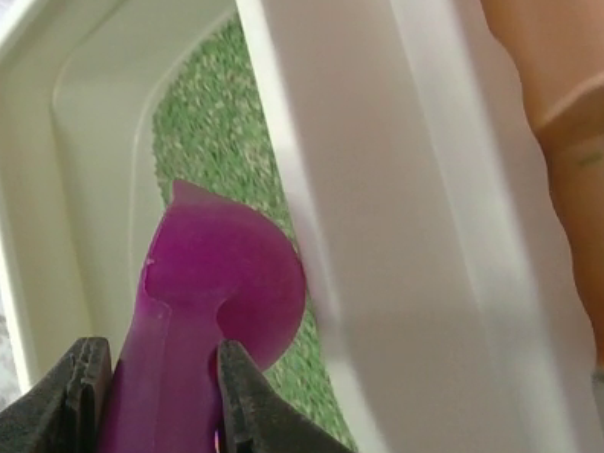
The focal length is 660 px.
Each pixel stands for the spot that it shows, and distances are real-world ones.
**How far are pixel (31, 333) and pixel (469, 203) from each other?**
~24.3 cm.

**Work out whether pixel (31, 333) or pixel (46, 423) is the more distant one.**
Pixel (31, 333).

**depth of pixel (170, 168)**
~44.2 cm.

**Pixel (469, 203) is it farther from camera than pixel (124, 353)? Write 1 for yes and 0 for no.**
1

